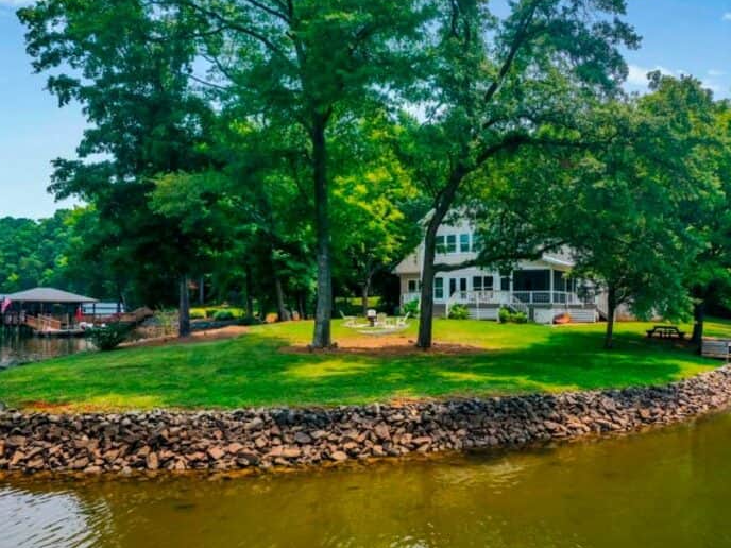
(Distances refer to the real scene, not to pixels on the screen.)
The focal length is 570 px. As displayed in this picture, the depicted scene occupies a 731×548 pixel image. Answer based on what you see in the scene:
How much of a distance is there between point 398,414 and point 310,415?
205cm

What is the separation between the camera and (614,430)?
14787 millimetres

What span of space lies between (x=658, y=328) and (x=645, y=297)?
27.9 feet

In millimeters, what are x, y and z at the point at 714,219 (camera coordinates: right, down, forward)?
(15360, -2402, 24287)

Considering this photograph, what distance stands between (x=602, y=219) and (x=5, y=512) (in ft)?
58.1

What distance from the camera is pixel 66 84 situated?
2628cm

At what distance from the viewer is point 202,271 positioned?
90.4ft

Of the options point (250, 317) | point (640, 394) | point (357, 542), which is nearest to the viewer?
point (357, 542)

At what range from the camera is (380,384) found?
1537 centimetres

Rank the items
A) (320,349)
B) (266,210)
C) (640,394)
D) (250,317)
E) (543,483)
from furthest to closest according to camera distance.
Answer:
(250,317), (266,210), (320,349), (640,394), (543,483)

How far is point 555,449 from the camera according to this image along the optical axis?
12.9 metres

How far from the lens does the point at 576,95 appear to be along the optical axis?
1827cm

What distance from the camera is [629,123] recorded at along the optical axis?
680 inches

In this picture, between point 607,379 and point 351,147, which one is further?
point 351,147

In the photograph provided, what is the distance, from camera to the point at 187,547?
26.0 feet

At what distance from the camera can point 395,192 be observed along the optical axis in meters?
37.7

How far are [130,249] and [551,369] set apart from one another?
59.6ft

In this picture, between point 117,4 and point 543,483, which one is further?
point 117,4

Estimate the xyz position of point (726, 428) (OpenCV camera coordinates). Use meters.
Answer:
(10.04, 4.30, 15.08)

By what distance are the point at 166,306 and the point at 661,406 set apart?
131 ft

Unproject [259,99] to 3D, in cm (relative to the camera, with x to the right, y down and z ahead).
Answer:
(-343, -572, 1950)

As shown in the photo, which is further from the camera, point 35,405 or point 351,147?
point 351,147

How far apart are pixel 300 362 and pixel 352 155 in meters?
8.36
